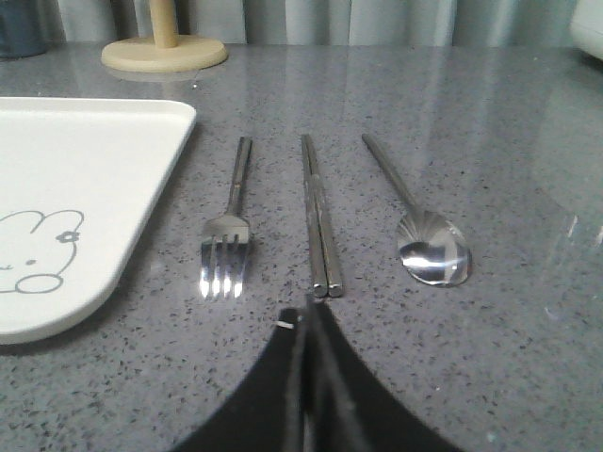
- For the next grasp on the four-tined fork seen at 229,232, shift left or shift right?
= left
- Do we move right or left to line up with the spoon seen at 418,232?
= right
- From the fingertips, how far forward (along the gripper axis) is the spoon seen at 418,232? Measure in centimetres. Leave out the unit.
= 14.0
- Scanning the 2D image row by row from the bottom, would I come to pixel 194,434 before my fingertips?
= yes
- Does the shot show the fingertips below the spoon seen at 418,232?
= yes
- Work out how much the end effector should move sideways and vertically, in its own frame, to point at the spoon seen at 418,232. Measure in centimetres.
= 6.2 to the right and 2.8 down
